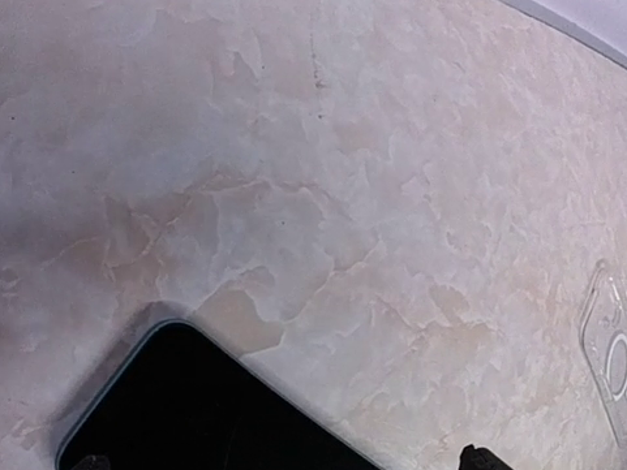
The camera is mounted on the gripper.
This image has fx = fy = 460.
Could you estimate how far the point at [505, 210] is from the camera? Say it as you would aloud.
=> twenty-five centimetres
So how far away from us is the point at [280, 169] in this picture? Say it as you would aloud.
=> eighteen centimetres
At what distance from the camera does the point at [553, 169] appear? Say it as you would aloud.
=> twenty-nine centimetres
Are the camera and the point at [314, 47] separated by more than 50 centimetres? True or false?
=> false
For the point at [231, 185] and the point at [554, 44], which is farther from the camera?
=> the point at [554, 44]
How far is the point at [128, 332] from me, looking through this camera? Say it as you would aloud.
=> fourteen centimetres
